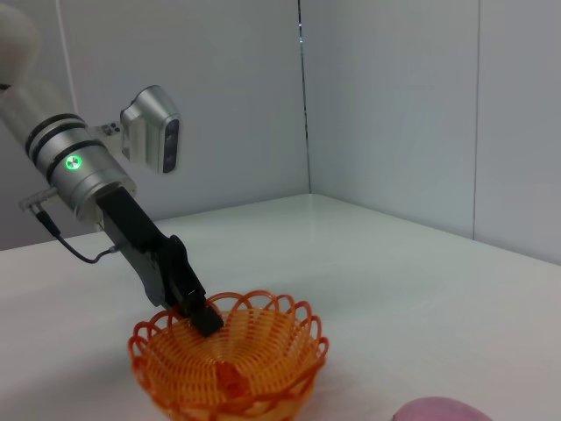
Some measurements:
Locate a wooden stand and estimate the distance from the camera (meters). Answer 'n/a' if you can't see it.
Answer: n/a
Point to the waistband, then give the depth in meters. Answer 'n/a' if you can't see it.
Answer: n/a
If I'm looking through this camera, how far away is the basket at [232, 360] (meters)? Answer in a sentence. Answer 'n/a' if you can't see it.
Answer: From where the picture was taken, the basket at [232, 360] is about 0.393 meters away.
